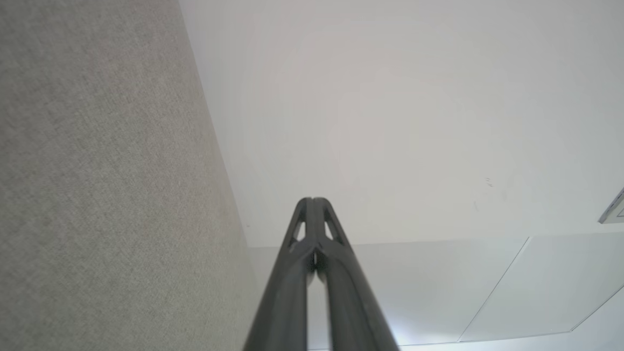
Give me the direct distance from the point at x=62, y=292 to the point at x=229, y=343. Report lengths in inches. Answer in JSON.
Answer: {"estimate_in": 13.8}
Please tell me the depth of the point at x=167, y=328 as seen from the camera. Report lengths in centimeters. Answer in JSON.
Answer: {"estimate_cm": 25.5}
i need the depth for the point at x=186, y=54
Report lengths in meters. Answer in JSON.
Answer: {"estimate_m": 0.319}
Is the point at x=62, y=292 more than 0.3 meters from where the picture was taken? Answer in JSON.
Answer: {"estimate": false}
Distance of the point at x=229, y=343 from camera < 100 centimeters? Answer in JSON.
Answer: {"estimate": true}
